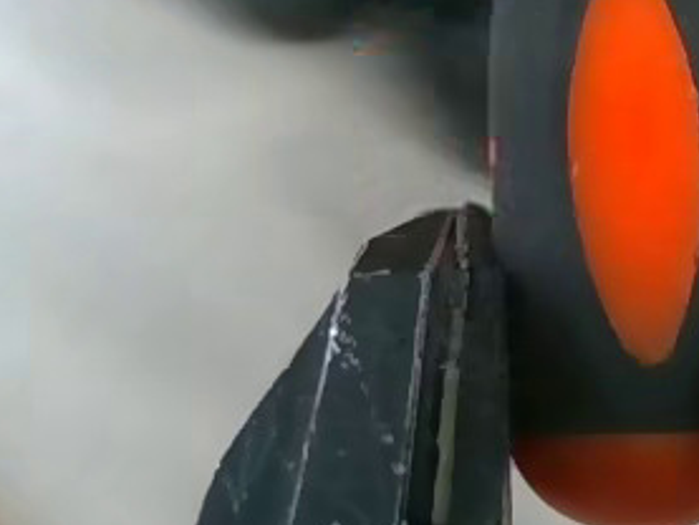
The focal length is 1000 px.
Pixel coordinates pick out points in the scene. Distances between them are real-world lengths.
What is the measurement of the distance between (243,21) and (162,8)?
1.8 cm

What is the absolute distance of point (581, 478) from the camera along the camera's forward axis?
3.11 inches

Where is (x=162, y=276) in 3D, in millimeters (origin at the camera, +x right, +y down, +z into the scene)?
(-36, 2, 204)

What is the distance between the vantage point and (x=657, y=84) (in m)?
0.077

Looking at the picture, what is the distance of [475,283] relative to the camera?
2.99 inches

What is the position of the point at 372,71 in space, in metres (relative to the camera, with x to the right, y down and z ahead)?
(0.005, -0.040, 0.208)

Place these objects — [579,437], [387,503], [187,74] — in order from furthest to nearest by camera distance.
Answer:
[187,74]
[579,437]
[387,503]

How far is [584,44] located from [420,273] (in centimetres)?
2.5

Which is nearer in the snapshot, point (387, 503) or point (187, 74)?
point (387, 503)

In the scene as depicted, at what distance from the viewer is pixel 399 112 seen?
20.5cm

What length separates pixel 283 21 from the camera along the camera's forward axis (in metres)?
0.213

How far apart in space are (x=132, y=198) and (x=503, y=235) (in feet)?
0.458

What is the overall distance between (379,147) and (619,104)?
12.9 cm

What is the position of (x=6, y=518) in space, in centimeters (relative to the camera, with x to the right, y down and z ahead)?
(-5.8, 4.4, 18.7)

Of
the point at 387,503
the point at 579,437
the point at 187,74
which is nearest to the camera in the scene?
the point at 387,503

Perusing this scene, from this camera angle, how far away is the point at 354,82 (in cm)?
20.8

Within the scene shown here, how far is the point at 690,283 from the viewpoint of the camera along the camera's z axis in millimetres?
75

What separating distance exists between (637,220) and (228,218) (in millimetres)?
138

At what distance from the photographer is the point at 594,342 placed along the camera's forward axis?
3.03 inches

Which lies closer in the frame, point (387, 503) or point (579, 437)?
point (387, 503)

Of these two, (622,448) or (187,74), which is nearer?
(622,448)

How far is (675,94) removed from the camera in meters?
0.077
